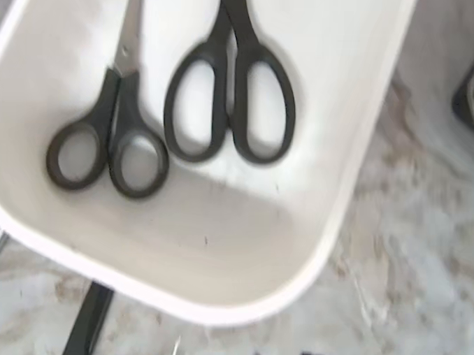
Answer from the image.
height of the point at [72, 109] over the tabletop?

about 0.0cm

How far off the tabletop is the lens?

about 26.4cm

